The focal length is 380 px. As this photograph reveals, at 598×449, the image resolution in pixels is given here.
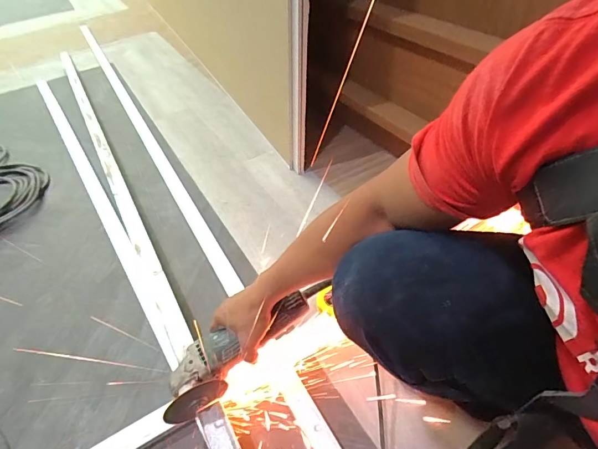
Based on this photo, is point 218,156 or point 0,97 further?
point 0,97

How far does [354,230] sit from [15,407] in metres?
0.731

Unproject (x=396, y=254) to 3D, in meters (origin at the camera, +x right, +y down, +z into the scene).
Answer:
(0.098, 0.030, 0.382)

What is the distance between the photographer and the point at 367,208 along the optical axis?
17.81 inches

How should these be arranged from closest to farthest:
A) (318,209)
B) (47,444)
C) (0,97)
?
(47,444)
(318,209)
(0,97)

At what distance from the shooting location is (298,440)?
0.624m

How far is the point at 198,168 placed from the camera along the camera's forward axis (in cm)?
125.6

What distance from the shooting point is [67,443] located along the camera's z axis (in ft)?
2.201

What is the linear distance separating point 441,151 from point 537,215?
108mm

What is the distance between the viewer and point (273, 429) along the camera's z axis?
2.053 feet

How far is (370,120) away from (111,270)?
0.811 m

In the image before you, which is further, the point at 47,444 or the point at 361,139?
the point at 361,139

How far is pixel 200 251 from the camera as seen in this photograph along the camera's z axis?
3.251 feet

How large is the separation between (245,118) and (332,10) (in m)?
0.605

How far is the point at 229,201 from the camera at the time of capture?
3.604 ft

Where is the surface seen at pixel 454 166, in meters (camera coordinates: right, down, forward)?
(0.135, -0.050, 0.329)

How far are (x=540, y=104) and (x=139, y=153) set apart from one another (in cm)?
134.7

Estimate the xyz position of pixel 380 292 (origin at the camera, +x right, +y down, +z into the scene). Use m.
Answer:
(0.077, 0.065, 0.363)

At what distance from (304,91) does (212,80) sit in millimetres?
1000

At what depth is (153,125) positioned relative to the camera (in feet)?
4.992

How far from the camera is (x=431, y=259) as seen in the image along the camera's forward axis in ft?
1.235

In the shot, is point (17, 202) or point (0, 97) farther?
point (0, 97)

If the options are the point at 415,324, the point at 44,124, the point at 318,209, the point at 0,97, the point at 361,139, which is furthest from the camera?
the point at 0,97
